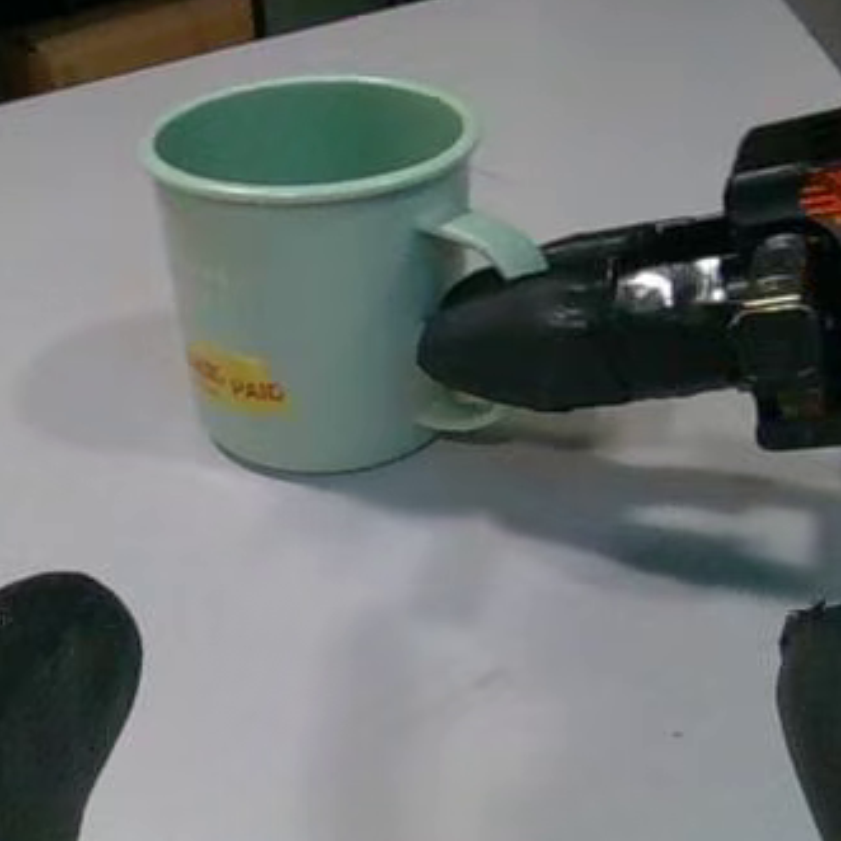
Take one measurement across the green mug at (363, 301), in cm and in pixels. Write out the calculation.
Real size ≈ 10.9 cm
Opposite edges: (314, 76), (398, 456)
Size in pixels = sqrt((398 - 314)^2 + (456 - 76)^2) = 389 px
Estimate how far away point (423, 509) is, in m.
0.265
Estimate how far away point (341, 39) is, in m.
0.607
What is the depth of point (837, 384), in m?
0.195
